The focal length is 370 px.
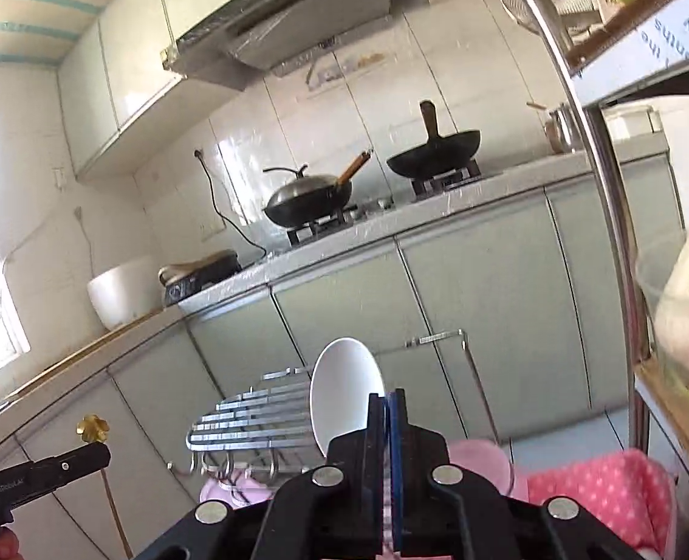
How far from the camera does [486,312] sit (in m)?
0.918

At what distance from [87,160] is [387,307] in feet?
5.074

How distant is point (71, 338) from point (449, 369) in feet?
4.781

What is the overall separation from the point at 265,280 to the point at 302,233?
1.194 feet

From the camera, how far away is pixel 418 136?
1.381 metres

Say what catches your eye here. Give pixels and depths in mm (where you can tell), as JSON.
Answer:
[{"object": "fuzzy pink dotted mat", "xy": [595, 489], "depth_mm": 268}, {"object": "white spoon", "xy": [344, 391]}]

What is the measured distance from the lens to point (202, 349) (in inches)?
48.64

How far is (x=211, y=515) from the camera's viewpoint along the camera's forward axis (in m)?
0.064

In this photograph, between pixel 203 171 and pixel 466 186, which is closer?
pixel 466 186

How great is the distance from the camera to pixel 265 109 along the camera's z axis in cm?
152.8

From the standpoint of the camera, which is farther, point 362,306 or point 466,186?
point 362,306

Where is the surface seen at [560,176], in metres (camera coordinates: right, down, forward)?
(0.507, -0.257, 0.767)

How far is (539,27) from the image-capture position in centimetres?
34.3

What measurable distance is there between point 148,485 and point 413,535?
1100mm

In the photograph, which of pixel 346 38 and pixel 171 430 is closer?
pixel 171 430

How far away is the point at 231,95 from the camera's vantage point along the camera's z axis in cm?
151.8

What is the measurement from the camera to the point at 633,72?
201 millimetres

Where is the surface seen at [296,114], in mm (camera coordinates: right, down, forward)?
(-216, -708, 1495)
